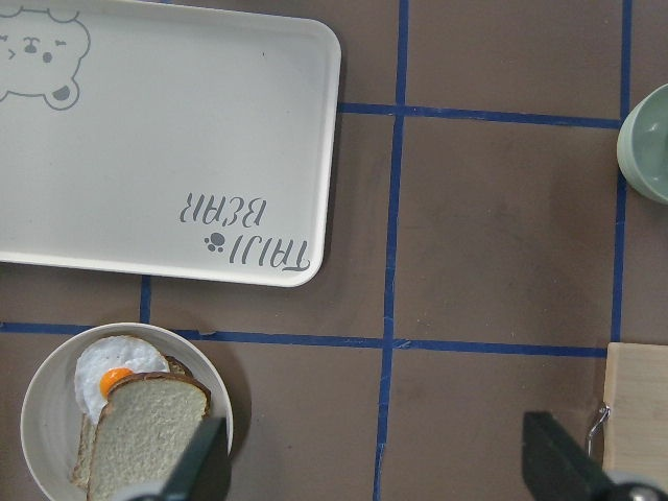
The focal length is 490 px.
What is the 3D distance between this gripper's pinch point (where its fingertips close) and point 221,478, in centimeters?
5.0

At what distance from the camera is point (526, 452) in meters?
0.14

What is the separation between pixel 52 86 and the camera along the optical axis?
47.7cm

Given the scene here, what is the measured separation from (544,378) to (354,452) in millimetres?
206

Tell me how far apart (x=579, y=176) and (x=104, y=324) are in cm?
50.0

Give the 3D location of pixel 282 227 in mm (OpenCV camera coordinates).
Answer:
(-54, -24, 484)

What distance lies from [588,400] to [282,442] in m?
0.31

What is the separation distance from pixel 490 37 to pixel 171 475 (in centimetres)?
50.4

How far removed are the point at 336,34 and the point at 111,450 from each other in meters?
0.45

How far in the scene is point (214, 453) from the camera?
0.13 meters

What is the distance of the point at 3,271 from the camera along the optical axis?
1.562ft

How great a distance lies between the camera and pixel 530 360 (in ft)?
1.62

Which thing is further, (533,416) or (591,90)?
(591,90)

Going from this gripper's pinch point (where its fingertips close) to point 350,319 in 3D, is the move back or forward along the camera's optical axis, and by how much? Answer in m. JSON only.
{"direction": "forward", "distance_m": 0.327}

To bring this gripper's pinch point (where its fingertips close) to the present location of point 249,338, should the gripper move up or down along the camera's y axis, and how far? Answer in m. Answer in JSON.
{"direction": "down", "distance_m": 0.030}

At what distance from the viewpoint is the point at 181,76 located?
0.48m

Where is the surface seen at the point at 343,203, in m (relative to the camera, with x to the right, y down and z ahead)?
(0.008, -0.048, 0.487)

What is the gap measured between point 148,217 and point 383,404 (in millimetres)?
299

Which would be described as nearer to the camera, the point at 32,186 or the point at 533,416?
the point at 533,416

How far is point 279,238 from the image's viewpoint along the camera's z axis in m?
0.48

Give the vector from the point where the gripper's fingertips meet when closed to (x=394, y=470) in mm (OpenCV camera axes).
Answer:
(46, 163, 327)

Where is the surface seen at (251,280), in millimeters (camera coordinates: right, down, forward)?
(-83, 29, 476)

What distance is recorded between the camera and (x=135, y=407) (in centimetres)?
43.6

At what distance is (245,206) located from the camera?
0.48 meters
